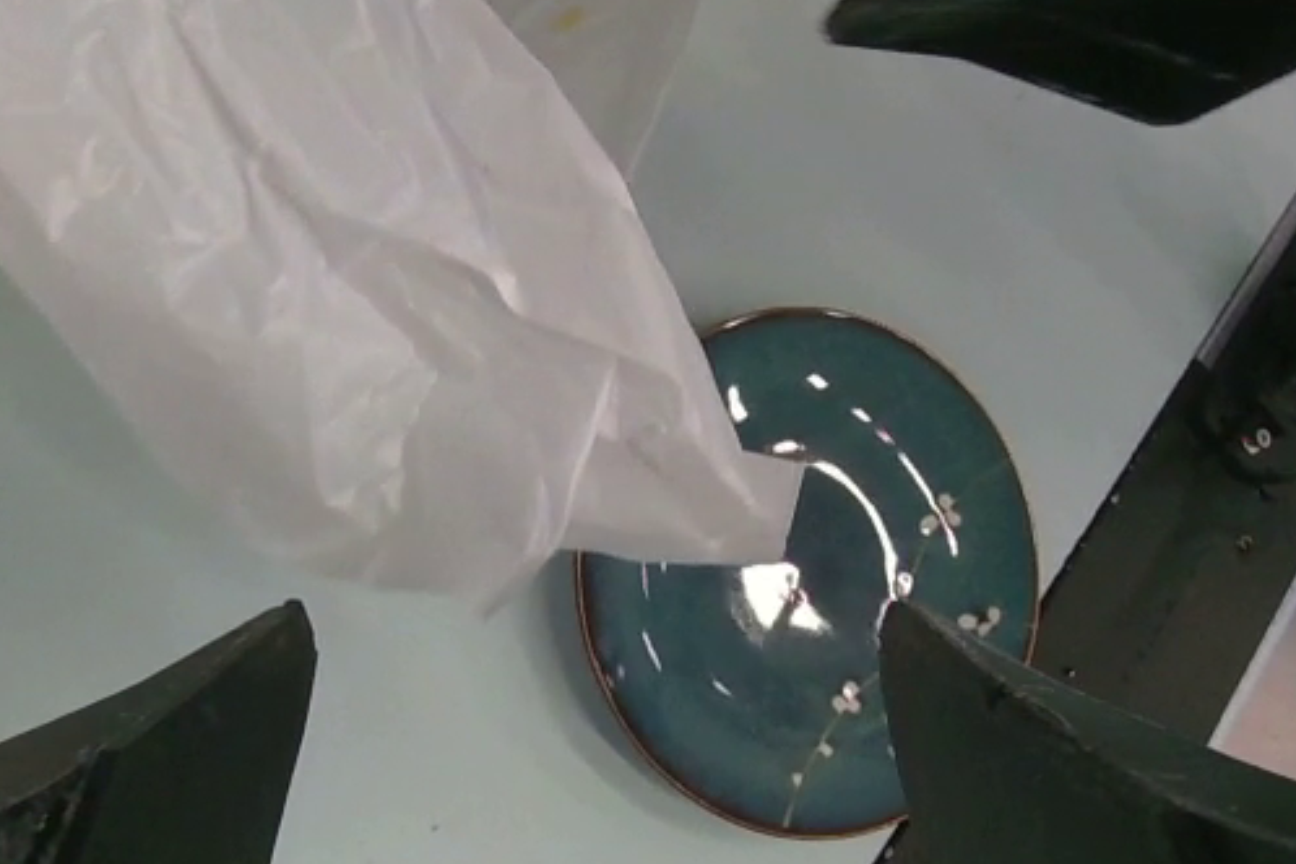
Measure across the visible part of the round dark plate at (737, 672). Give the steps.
Physical span ≈ 21.4 cm
Edges: (693, 795), (941, 368)
Apparent span = √((941 - 693)² + (795 - 368)²) = 494 px
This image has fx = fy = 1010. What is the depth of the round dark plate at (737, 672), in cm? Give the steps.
Depth = focal length × physical span / apparent span = 1010 × 21.4 / 494 = 43.8 cm
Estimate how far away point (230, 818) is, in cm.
11.6
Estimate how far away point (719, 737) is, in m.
0.403
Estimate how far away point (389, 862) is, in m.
0.371
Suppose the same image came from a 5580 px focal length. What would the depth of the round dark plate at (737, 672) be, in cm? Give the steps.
Depth = focal length × physical span / apparent span = 5580 × 21.4 / 494 = 241.7 cm
